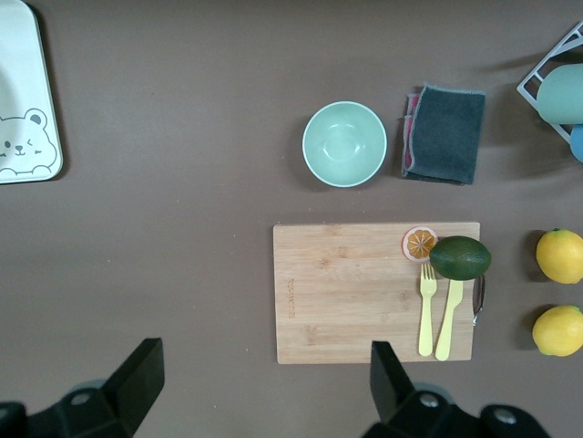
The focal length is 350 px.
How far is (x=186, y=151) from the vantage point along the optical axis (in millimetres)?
559

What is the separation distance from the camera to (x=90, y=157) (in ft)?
1.845

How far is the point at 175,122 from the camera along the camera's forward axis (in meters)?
0.552

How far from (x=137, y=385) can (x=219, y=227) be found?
0.460 metres

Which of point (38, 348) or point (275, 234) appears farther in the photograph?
point (38, 348)

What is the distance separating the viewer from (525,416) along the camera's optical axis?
3.78 inches

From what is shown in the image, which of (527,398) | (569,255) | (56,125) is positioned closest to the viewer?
(569,255)

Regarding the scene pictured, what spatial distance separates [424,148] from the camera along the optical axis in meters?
0.526

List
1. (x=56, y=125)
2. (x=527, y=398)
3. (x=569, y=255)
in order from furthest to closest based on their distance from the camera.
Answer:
(x=527, y=398) → (x=56, y=125) → (x=569, y=255)

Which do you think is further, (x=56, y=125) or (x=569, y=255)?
(x=56, y=125)

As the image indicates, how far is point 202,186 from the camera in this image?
0.567 meters

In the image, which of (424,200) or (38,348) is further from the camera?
(38,348)

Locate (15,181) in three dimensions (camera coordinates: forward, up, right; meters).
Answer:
(0.566, 0.064, -0.450)

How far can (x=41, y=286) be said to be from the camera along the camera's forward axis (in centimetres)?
59.7

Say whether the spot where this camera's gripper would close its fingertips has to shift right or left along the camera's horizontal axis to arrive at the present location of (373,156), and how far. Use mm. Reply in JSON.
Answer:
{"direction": "right", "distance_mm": 128}

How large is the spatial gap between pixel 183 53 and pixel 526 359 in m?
0.758

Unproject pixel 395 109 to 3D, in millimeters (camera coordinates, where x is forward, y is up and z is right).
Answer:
(543, 172, 158)

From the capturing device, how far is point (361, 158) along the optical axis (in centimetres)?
53.4

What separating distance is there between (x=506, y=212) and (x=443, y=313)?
7.58 inches

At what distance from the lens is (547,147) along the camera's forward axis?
54.7 cm

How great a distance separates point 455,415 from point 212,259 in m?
0.517

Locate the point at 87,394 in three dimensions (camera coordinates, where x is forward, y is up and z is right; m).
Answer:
(0.109, -0.054, -0.064)

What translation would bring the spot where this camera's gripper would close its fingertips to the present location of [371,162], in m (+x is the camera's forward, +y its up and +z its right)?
(0.354, 0.144, 0.125)

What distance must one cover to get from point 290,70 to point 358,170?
0.185 meters

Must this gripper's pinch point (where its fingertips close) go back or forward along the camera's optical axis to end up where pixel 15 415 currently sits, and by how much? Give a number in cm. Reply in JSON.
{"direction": "back", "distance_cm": 6.6}

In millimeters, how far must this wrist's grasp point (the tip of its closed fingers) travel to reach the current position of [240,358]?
490

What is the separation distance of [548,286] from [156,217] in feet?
2.166
